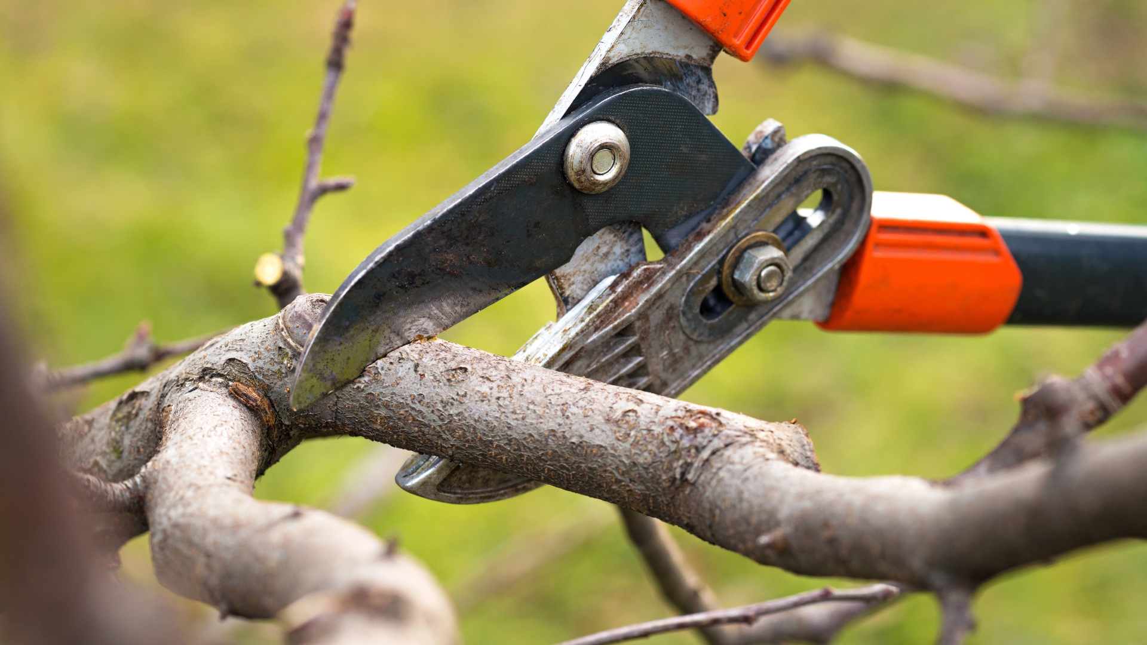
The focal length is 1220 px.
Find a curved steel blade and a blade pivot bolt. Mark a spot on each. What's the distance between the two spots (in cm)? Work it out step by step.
Curved steel blade: pixel (518, 231), depth ~ 28.7 cm
Blade pivot bolt: pixel (756, 270), depth ~ 31.0 cm
Difference in the image plane ~ 6.0 cm
Depth difference = 31.0 - 28.7 = 2.3 cm
Total distance = sqrt(difference in the image plane**2 + depth difference**2) = sqrt(6.0**2 + 2.3**2) = 6.4 cm
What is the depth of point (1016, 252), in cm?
34.4
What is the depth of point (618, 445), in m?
0.267
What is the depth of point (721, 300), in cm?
32.2
